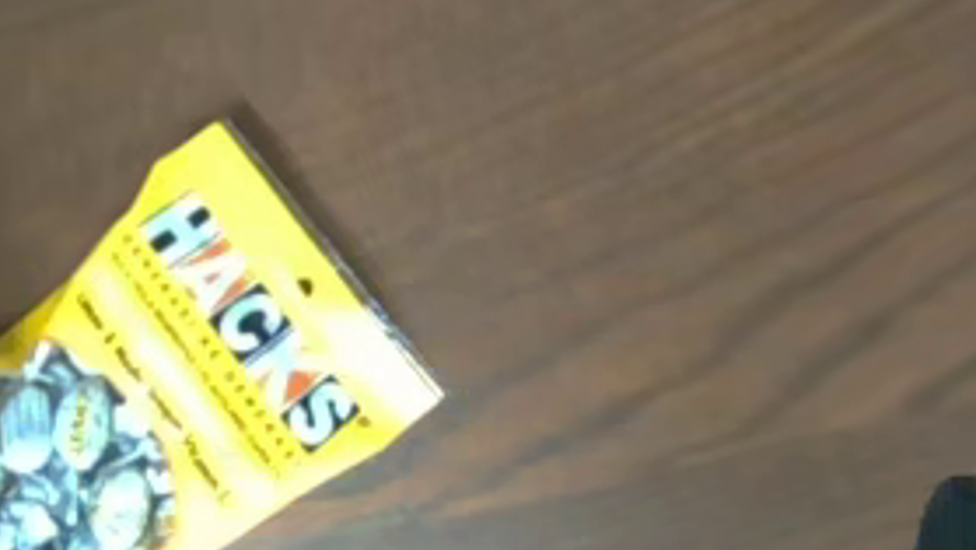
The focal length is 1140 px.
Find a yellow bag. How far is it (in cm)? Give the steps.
Location: (204, 380)
Edges: (48, 300), (226, 543)
Apparent span = sqrt((226 - 48)^2 + (543 - 300)^2) = 301 px
True span: about 9.6 cm
Distance from the camera = focal length * true span / apparent span = 1140 * 9.6 / 301 = 36.4 cm
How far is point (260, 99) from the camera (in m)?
0.384
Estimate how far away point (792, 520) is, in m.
0.326
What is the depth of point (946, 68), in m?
0.334
